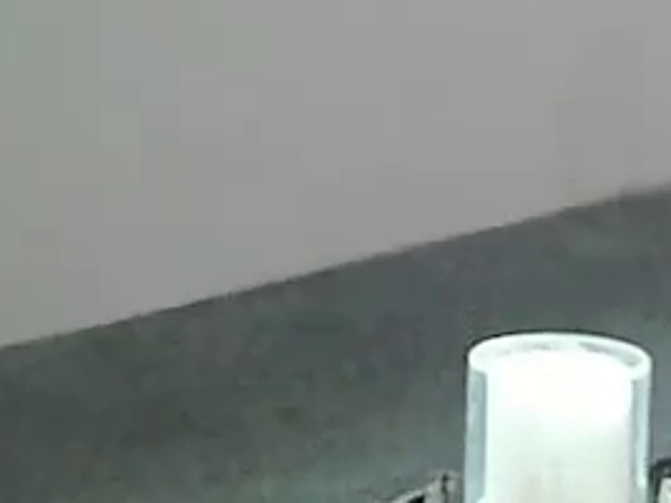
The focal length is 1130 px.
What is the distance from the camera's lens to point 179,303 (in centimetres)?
53.0

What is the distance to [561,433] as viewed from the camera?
11.6 cm

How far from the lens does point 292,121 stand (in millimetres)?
498

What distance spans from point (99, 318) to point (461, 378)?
0.526ft

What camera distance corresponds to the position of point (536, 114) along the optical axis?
557mm

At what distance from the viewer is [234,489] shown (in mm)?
444

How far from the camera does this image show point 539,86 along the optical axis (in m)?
0.547

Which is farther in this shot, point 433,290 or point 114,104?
point 433,290

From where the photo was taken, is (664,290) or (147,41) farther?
(664,290)

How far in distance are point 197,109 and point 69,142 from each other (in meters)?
0.051

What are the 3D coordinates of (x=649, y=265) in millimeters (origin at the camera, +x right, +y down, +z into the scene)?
(162, 6, 574)

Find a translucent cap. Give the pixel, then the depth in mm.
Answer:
(559,461), 116 mm

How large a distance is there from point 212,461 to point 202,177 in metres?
0.121

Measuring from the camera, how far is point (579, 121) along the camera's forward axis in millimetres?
572

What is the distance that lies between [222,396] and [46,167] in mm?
114

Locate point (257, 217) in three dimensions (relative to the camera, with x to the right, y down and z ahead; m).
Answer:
(-0.034, -0.015, 0.520)

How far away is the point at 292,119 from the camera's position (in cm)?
49.7

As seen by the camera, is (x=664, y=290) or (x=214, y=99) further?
(x=664, y=290)
